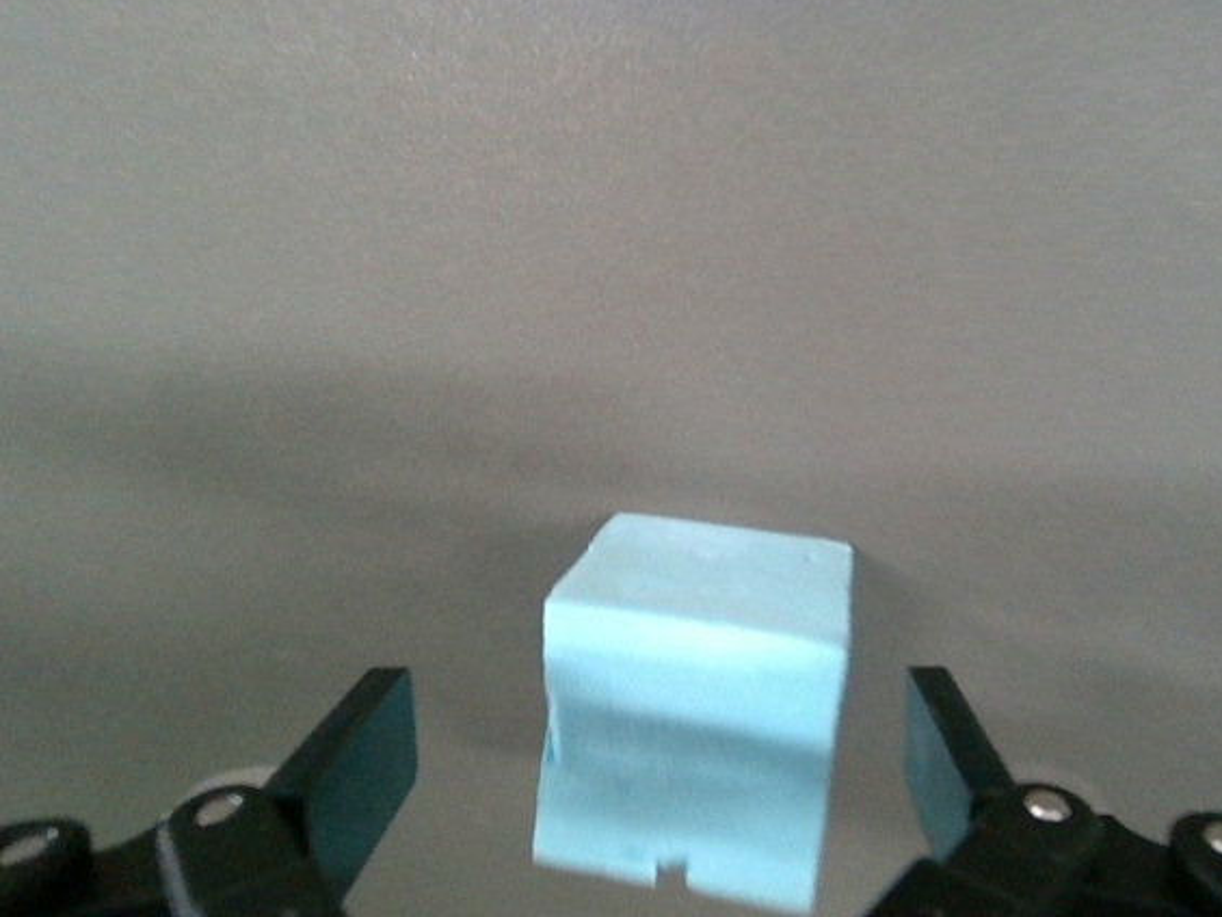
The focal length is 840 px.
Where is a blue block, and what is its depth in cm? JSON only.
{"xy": [695, 636], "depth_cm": 15.5}
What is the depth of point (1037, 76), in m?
0.190
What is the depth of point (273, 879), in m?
0.086
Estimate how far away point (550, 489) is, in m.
0.220
